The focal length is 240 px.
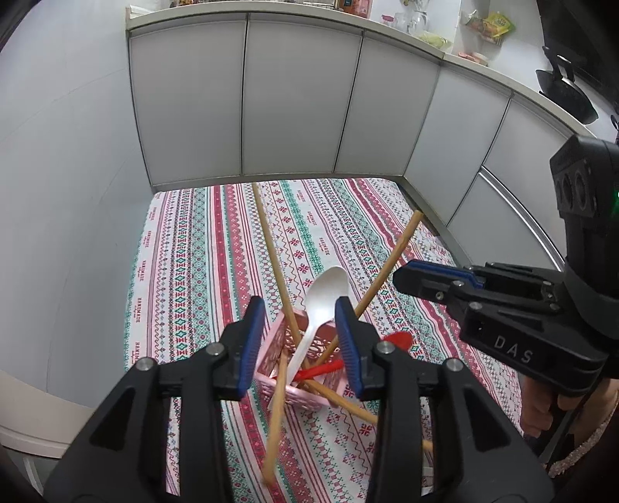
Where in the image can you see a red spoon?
(399, 341)

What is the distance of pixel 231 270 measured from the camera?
338 mm

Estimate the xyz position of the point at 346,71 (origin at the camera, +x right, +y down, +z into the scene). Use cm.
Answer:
(17.3, -63.4, 68.8)

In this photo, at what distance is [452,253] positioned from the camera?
33.41 inches

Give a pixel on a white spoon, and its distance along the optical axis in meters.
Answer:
(325, 294), 0.196 meters

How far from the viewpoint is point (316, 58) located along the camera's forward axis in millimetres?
632

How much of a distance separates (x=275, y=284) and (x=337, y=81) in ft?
2.548

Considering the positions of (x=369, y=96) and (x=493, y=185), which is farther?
(x=369, y=96)

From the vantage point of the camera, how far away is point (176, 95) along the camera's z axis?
1.951 feet

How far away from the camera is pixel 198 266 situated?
0.333 meters

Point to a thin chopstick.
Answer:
(267, 232)

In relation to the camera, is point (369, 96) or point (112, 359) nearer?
point (112, 359)

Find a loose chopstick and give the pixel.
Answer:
[277,418]

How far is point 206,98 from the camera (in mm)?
643

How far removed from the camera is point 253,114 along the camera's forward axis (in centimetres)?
74.5

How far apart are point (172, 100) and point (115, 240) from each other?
48.4cm

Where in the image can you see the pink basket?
(298, 397)

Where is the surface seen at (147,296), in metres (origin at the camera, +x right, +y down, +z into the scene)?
(-0.215, 0.073, 0.285)

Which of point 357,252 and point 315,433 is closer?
point 315,433

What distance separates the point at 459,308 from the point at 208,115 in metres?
0.859

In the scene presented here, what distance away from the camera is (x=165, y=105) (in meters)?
0.602

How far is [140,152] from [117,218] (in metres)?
0.299
